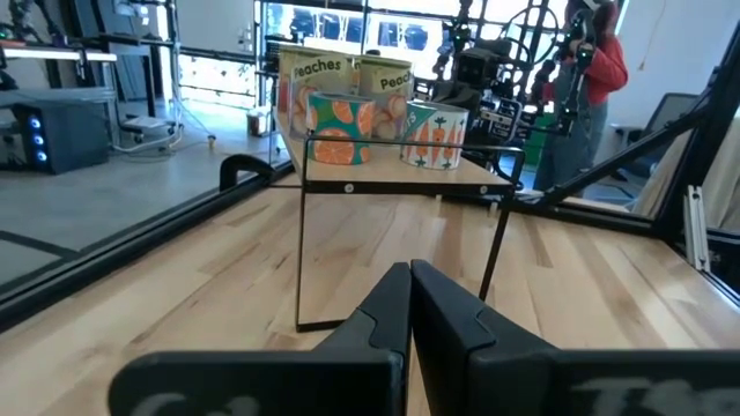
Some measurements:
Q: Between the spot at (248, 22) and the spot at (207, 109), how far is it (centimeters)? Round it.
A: about 108 cm
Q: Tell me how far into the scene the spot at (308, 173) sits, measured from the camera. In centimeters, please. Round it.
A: about 31 cm
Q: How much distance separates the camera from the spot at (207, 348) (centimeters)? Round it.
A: about 32 cm
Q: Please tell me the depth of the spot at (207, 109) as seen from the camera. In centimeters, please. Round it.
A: about 436 cm
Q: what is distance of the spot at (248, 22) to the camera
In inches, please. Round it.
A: about 158 in
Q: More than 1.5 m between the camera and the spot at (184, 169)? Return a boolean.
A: true
